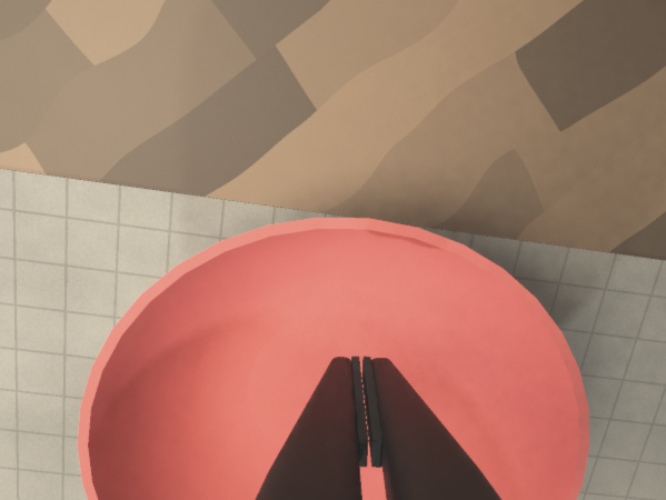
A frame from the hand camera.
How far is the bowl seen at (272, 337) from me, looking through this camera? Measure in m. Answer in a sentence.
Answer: From where the picture was taken, the bowl seen at (272, 337) is about 0.203 meters away.
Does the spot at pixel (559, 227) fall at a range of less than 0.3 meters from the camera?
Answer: yes
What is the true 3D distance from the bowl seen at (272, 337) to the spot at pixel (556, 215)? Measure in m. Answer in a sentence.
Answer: distance from the bowl seen at (272, 337) to the spot at pixel (556, 215) is roughly 0.107 meters
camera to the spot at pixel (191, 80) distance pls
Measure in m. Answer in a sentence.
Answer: The spot at pixel (191, 80) sits 0.181 meters from the camera.
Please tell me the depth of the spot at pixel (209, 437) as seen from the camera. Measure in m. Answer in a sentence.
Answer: The distance from the camera to the spot at pixel (209, 437) is 0.208 meters.
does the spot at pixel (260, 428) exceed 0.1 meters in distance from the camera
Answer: yes
